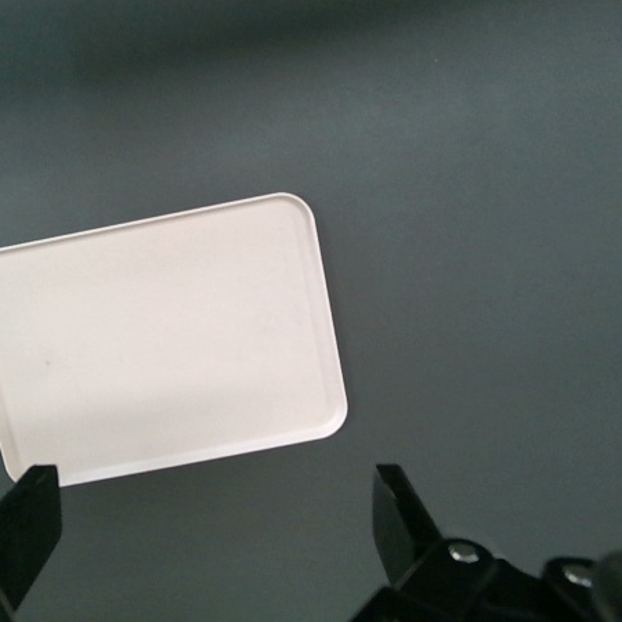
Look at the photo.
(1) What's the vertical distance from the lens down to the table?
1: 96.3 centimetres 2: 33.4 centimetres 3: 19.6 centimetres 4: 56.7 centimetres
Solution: 4
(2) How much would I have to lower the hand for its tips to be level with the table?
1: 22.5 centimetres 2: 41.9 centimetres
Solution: 2
